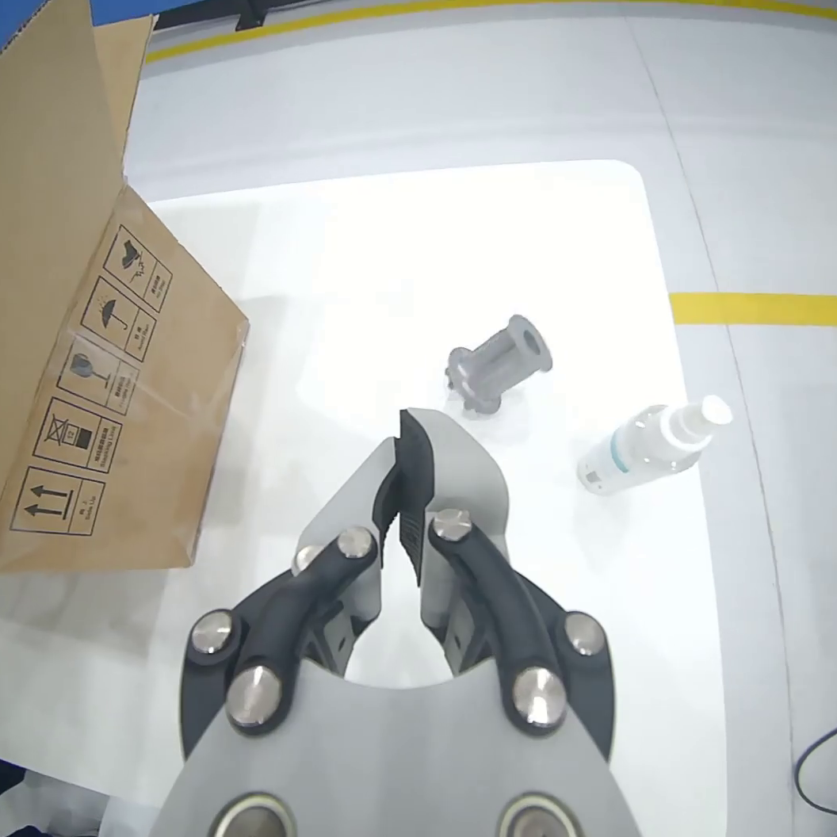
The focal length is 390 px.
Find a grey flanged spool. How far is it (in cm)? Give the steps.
Location: (499, 370)
Endpoints: (458, 393), (538, 331)
Size in pixels = √((538 - 458)² + (393 - 331)²) = 101 px
Real size ≈ 7.4 cm
Distance = focal length × real size / size in pixels = 390 × 7.4 / 101 = 28.6 cm
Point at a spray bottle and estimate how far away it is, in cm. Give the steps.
Location: (650, 449)
Endpoints: (643, 410), (665, 476)
Size in pixels = √((665 - 643)² + (476 - 410)²) = 70 px
Real size ≈ 3.8 cm
Distance = focal length × real size / size in pixels = 390 × 3.8 / 70 = 21.2 cm
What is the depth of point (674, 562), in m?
0.275
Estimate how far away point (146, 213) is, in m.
0.246
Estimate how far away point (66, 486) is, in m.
0.216
